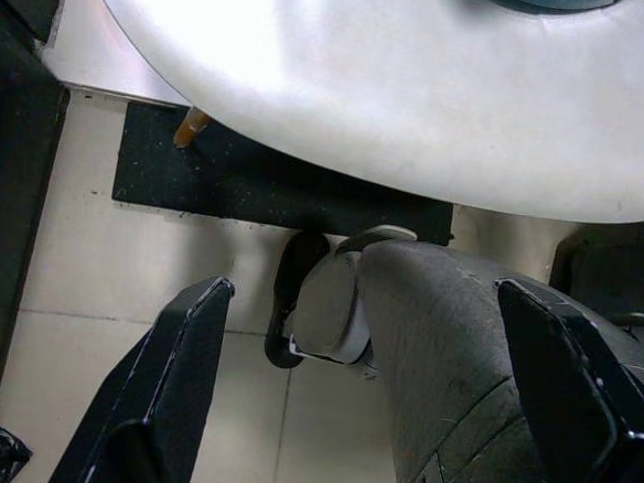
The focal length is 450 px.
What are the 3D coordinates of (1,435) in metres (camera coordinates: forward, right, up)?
(0.602, -0.422, -0.255)

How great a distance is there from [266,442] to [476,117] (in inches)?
23.10

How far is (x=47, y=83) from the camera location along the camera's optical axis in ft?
1.775

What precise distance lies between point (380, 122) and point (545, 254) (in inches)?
25.18

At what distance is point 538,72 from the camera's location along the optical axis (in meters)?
0.232

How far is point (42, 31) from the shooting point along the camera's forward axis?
1.704ft

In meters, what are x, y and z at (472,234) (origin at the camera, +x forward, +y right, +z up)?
(0.716, 0.242, 0.012)

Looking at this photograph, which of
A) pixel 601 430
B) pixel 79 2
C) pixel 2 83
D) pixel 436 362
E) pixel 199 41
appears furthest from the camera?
pixel 79 2

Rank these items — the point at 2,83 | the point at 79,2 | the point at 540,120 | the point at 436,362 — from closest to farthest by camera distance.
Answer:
the point at 436,362 < the point at 540,120 < the point at 2,83 < the point at 79,2

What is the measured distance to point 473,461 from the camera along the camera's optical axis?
0.355ft

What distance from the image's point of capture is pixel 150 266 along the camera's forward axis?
2.055 feet

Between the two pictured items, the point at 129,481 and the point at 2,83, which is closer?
the point at 129,481

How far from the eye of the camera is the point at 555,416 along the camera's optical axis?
8.1 cm

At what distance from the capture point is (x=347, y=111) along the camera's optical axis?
0.214 metres

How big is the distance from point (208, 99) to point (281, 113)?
3.4 centimetres

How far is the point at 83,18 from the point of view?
0.574 metres

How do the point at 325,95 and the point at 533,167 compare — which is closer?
the point at 325,95

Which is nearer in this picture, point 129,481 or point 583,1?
point 129,481

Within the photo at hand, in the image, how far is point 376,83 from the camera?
0.215 m

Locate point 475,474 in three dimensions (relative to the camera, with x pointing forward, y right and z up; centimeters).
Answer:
(10.6, 3.7, -5.5)

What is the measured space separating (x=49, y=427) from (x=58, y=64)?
1.556 feet

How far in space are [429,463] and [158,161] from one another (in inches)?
22.32

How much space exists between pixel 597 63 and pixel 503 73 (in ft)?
0.189
